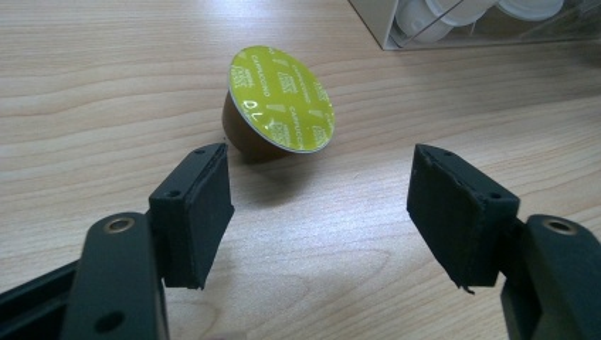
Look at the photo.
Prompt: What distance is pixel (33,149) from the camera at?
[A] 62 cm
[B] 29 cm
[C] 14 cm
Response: [C] 14 cm

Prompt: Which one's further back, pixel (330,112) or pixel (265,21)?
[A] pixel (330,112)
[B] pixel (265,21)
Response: [B] pixel (265,21)

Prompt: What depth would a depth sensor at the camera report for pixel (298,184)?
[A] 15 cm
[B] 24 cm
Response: [A] 15 cm

